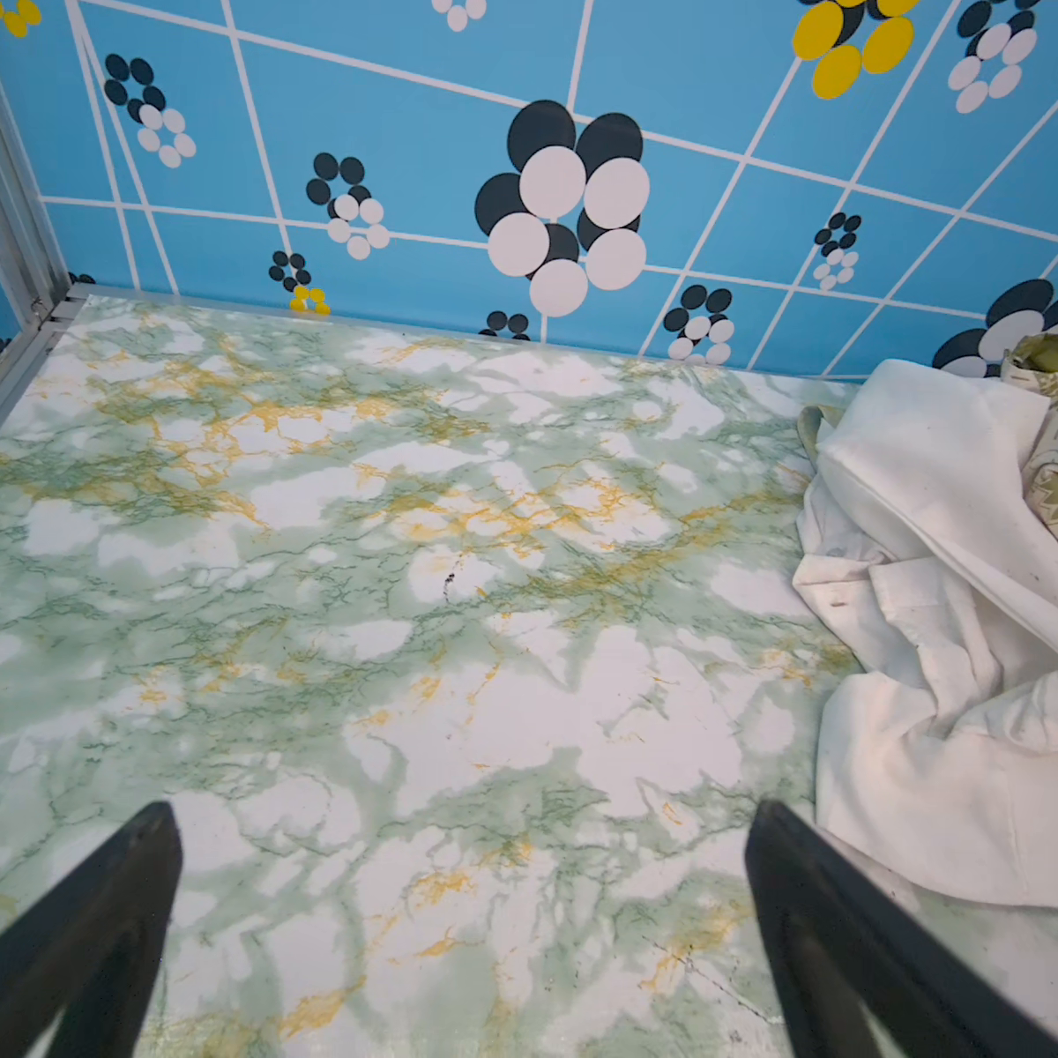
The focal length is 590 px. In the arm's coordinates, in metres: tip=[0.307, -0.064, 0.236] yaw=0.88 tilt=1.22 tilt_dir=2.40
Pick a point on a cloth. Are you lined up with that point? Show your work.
Cloth: at (1019, 747)
Where the gripper would land, going straight down: (373, 994)
Error right in the picture ≈ 0.344 m
Error up in the picture ≈ 0.099 m
Picture right, in the arm's axes = (cos(yaw), sin(yaw)) = (cos(0.88), sin(0.88)) = (0.637, 0.771)
Picture up, in the arm's axes = (-sin(yaw), cos(yaw)) = (-0.771, 0.637)
Move = error right × picture right + error up × picture up = 0.344 × (0.637, 0.771) + 0.099 × (-0.771, 0.637) = (0.143, 0.328) m
Target = tip + move = (0.307, -0.064) + (0.143, 0.328) = (0.450, 0.264) m
Length of the move = √(0.143² + 0.328²) = 0.358 m
Lined up (within 0.02 m)? 0.358 ≥ 0.02, so no
